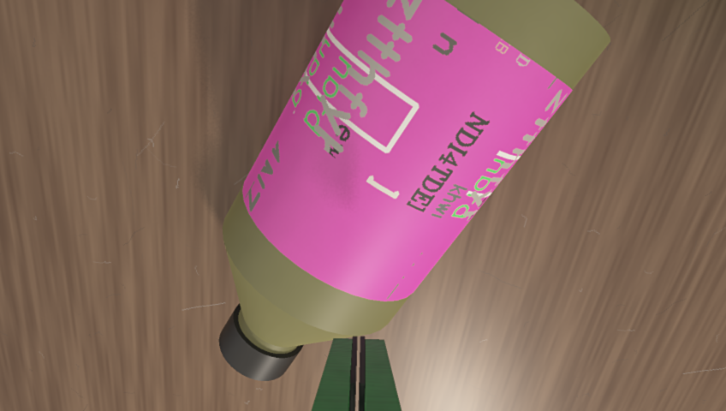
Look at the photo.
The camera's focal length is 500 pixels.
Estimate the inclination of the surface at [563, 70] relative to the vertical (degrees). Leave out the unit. 51
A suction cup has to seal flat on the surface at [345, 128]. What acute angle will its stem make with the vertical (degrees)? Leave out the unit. 30
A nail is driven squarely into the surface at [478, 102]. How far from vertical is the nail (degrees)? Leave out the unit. 10
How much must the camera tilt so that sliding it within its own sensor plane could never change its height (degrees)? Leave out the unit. 25
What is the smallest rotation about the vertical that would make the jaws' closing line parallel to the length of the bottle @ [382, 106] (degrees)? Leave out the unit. 60
